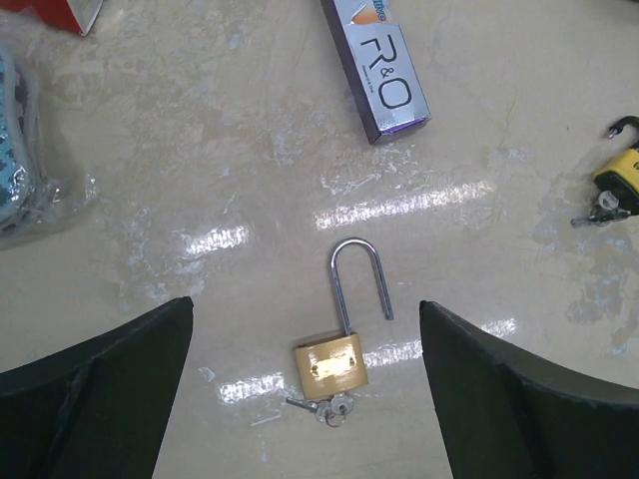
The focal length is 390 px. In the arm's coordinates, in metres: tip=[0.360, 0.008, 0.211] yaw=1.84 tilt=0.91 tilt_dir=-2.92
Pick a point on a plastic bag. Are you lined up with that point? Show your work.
Plastic bag: at (31, 159)
Where the gripper would land if lowered straight down: (299, 285)
Offset right in the image ~ -0.203 m
Offset up in the image ~ 0.098 m
Image right, in the arm's axes = (cos(yaw), sin(yaw)) = (cos(1.84), sin(1.84)) = (-0.266, 0.964)
Image up, in the arm's axes = (-sin(yaw), cos(yaw)) = (-0.964, -0.266)
Move = offset right * image right + offset up * image up = -0.203 * (-0.266, 0.964) + 0.098 * (-0.964, -0.266) = (-0.040, -0.222) m
Target = tip + move = (0.360, 0.008) + (-0.040, -0.222) = (0.320, -0.214) m
Length of the move = sqrt((-0.040)**2 + (-0.222)**2) = 0.226 m
Lined up (within 0.02 m)? 0.226 >= 0.02, so no
